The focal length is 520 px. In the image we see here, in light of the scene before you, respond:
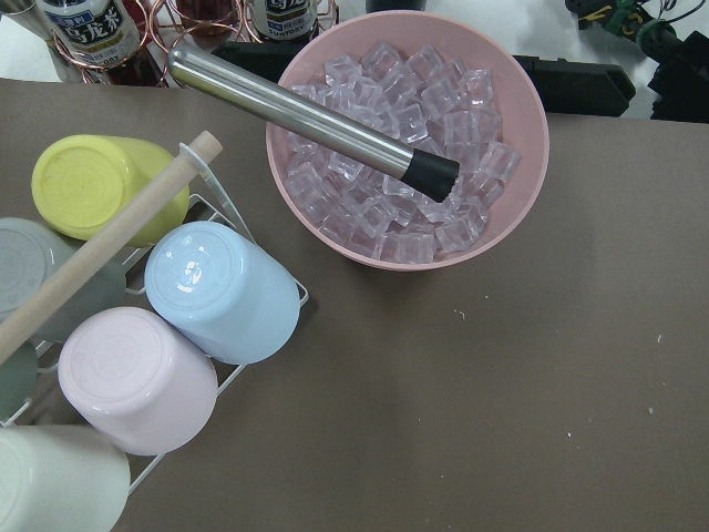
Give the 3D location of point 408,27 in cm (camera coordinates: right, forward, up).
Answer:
(4.1, 39.4, 18.5)

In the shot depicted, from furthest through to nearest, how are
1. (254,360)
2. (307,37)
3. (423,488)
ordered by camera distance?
(307,37) > (423,488) > (254,360)

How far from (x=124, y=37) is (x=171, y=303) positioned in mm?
316

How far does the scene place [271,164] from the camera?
1.150ft

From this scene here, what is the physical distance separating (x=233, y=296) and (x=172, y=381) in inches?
2.09

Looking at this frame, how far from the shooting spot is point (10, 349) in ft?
0.808

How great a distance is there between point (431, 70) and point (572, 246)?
190 millimetres

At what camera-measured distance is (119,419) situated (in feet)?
0.838

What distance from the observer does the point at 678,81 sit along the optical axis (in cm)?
53.3

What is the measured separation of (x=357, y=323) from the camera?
423mm

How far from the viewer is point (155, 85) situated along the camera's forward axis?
1.691 feet

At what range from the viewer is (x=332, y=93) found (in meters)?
0.383

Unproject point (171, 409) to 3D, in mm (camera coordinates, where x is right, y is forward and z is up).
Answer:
(-97, 273, -74)

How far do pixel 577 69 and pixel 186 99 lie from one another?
343 millimetres

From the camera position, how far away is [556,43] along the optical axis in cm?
61.6

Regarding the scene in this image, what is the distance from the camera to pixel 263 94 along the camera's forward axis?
337 millimetres

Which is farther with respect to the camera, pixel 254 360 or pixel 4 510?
pixel 254 360

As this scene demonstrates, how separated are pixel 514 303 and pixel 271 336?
8.61 inches

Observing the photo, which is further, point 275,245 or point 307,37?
point 307,37

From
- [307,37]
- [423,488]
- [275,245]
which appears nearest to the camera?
[423,488]

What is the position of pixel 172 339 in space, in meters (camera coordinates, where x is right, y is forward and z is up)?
(-0.094, 0.267, -0.037)

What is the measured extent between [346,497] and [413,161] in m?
0.254
